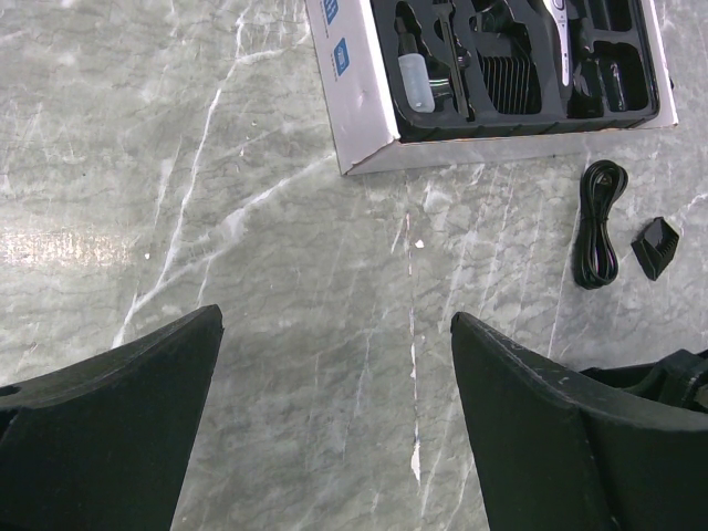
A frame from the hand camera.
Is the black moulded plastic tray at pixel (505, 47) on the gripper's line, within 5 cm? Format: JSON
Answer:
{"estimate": false}
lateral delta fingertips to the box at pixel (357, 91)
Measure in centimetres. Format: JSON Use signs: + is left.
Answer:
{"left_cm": -0.7}
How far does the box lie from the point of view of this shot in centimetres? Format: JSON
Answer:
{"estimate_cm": 23.1}
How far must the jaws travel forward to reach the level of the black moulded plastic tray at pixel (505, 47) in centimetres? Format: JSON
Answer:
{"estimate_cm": 20.3}
